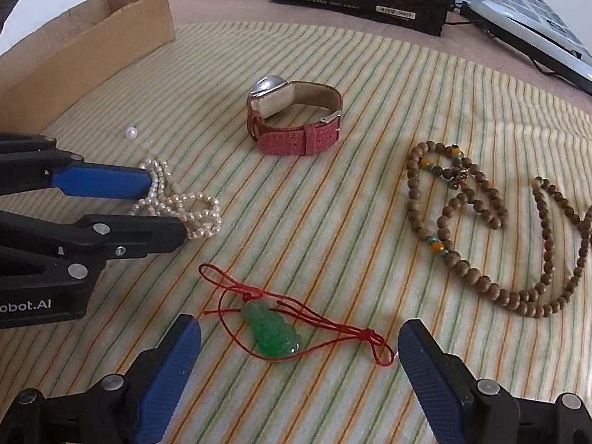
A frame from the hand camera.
**What displacement of the cardboard box located at (91, 41), in camera-frame left/right, up/down and forward/back, would make it coincide with the red-strap watch located at (271, 96)? Give it in cm. Use signs: + is right and up and forward.**
[16.9, -8.7, -2.0]

**With the gripper fingers opening to 10 cm, is the red-strap watch located at (271, 96) narrow enough to fit between them? Yes or no?**
yes

